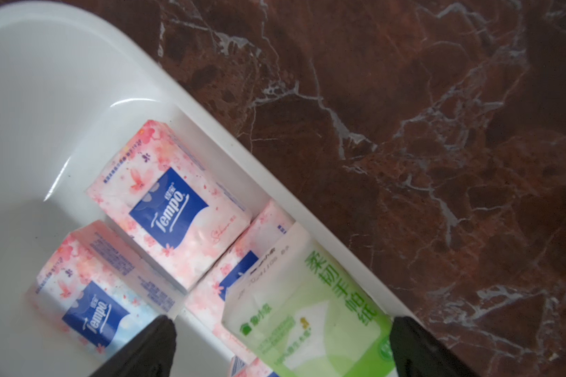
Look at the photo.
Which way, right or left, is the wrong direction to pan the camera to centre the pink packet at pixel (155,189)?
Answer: right
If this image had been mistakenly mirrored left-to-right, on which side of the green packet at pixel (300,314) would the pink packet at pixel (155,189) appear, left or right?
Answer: right
